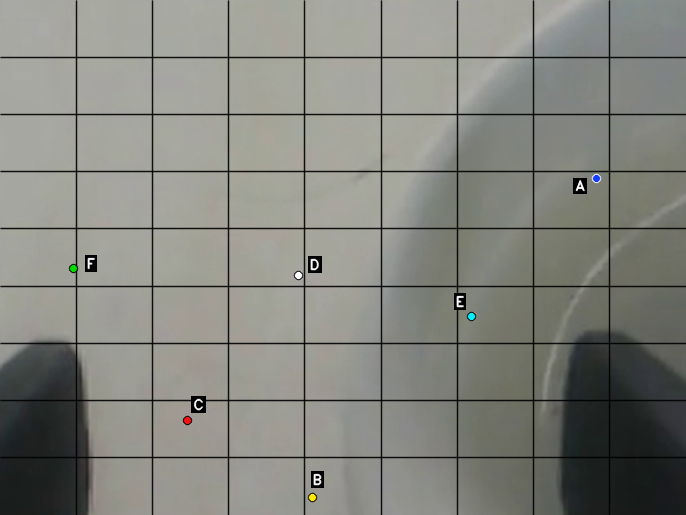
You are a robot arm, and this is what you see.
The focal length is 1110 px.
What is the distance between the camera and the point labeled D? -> 194 millimeters.
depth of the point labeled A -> 191 millimeters.
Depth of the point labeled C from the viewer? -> 190 millimeters.
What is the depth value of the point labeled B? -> 185 millimeters.
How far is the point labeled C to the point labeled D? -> 31 millimeters.
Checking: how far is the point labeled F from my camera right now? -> 199 millimeters.
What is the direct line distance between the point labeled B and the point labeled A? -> 72 millimeters.
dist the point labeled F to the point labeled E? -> 71 millimeters.
